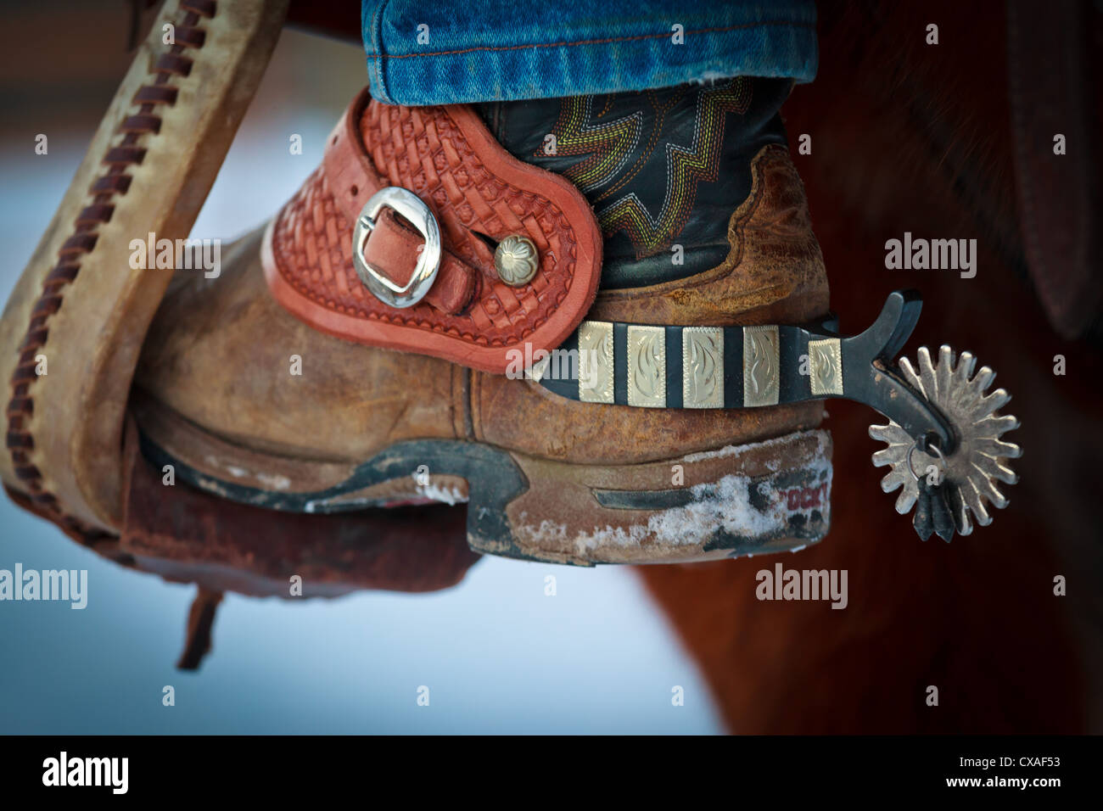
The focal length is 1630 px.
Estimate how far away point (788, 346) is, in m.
0.439
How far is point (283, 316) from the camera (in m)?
0.489
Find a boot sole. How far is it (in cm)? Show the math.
Position in the image: (536, 494)
Endpoints: (144, 455), (828, 516)
Size in pixels = √((828 − 144)² + (516 − 455)²) = 687 px
Actual size ≈ 19.1 cm
Depth = focal length × actual size / size in pixels = 1630 × 19.1 / 687 = 45.3 cm
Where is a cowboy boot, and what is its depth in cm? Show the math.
Position in the image: (489, 316)
Endpoints: (142, 360), (826, 304)
Size in pixels = √((826 − 142)² + (360 − 304)²) = 686 px
Actual size ≈ 18.8 cm
Depth = focal length × actual size / size in pixels = 1630 × 18.8 / 686 = 44.7 cm
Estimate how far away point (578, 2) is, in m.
0.411
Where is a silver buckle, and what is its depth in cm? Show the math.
Position in the image: (423, 260)
Endpoints: (394, 186), (401, 307)
Size in pixels = √((401 − 394)² + (307 − 186)²) = 121 px
Actual size ≈ 3.3 cm
Depth = focal length × actual size / size in pixels = 1630 × 3.3 / 121 = 44.5 cm
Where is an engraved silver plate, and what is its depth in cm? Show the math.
Position in the image: (646, 366)
Endpoints: (646, 327), (649, 407)
Size in pixels = √((649 − 646)² + (407 − 327)²) = 80 px
Actual size ≈ 2.2 cm
Depth = focal length × actual size / size in pixels = 1630 × 2.2 / 80 = 44.8 cm
